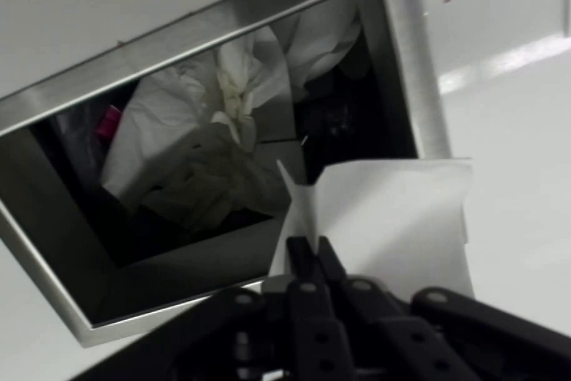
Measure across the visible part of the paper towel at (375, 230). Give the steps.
Physical size: about 6.8 cm
Edges: (282, 231), (467, 230)
Size in the image = sqrt((467 - 282)^2 + (231 - 230)^2) = 185 px
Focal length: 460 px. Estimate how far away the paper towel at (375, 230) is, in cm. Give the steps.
Depth = focal length * physical size / size in the image = 460 * 6.8 / 185 = 16.9 cm
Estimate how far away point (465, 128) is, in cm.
25.5
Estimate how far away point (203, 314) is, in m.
0.11
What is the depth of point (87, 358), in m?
0.38
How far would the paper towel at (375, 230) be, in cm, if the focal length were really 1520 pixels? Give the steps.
Depth = focal length * physical size / size in the image = 1520 * 6.8 / 185 = 55.9 cm
